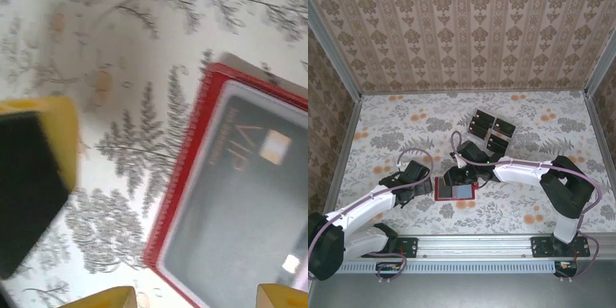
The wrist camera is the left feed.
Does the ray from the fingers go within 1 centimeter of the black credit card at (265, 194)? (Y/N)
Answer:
N.
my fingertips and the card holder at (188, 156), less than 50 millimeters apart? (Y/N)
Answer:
N.
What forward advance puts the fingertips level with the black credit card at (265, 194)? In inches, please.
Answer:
About 2.0 inches.
